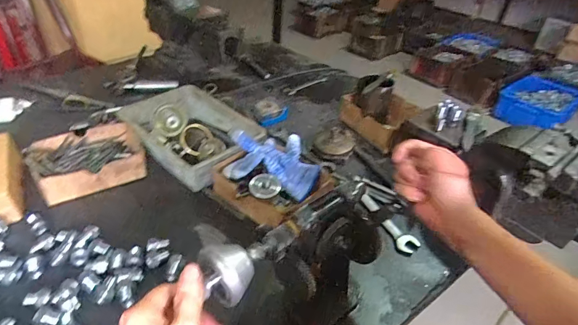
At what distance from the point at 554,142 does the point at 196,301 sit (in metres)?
0.57

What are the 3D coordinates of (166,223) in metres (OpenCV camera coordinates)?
(-0.221, 0.109, 0.686)

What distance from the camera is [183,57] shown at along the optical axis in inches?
41.85

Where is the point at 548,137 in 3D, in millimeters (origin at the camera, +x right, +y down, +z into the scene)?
(388, -37, 601)

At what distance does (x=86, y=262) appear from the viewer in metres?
0.51

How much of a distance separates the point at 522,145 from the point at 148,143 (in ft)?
2.00

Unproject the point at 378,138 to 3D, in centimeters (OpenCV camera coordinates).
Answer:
(17.7, -4.8, 78.1)

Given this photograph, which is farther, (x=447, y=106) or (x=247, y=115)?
(x=247, y=115)

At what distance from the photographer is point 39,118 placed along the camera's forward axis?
0.83 metres

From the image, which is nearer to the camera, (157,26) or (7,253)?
(7,253)

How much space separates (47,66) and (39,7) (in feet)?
0.92

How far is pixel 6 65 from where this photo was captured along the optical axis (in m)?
1.67

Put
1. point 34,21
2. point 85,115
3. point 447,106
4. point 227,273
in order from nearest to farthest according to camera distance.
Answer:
1. point 227,273
2. point 447,106
3. point 85,115
4. point 34,21

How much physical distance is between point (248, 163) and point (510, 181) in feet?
1.32

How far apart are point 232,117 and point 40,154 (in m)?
0.34

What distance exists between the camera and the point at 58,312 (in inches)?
17.57

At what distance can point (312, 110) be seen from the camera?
3.073ft

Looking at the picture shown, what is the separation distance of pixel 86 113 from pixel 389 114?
0.69 metres

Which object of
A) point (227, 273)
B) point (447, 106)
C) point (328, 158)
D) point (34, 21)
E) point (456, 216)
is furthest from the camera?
point (34, 21)

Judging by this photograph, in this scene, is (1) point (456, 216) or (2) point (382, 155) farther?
(2) point (382, 155)

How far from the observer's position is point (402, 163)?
1.477 ft

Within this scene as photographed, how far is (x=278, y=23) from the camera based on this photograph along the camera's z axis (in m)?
1.15

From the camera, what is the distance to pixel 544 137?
60.0 centimetres
